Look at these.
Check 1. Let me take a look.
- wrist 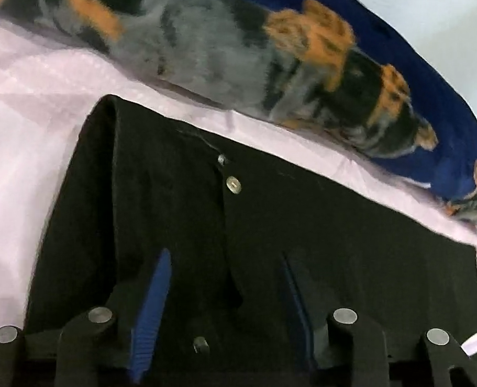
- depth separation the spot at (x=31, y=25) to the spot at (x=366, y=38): 3 in
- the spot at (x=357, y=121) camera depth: 11 in
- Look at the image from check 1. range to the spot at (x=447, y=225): 19 in
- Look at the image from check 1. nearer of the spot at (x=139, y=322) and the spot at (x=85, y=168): the spot at (x=139, y=322)
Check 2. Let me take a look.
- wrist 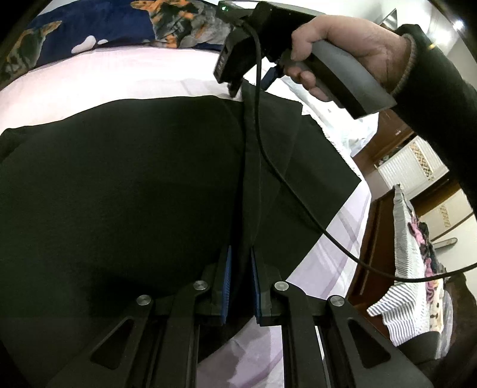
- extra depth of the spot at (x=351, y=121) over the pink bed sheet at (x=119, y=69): 21 in
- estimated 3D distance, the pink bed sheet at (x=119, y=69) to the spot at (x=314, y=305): 13 in
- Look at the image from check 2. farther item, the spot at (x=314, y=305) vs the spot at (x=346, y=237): the spot at (x=346, y=237)
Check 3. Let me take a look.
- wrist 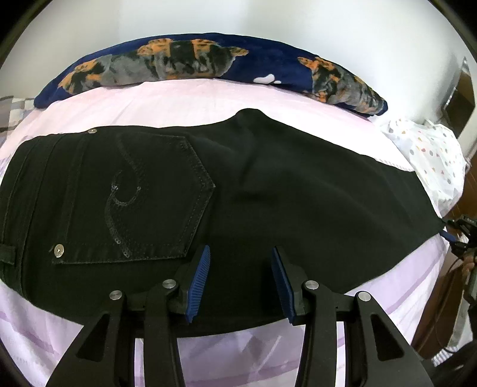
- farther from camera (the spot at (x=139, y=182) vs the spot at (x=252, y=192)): the spot at (x=252, y=192)
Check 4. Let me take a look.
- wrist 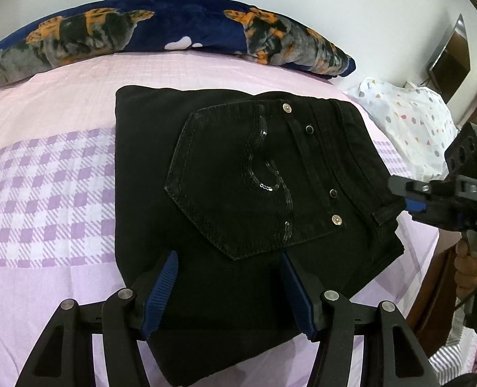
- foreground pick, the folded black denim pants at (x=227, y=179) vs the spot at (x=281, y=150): the folded black denim pants at (x=227, y=179)
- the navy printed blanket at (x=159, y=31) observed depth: 10 in
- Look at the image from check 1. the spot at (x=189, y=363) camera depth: 6 in
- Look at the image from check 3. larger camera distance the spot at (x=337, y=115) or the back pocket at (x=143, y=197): the spot at (x=337, y=115)
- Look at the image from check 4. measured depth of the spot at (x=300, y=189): 6 in
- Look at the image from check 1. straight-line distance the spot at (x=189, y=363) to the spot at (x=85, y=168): 4 in
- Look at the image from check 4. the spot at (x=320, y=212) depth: 6 in
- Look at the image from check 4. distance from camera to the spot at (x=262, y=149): 6 in
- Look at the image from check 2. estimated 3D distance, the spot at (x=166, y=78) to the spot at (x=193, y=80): 2 in
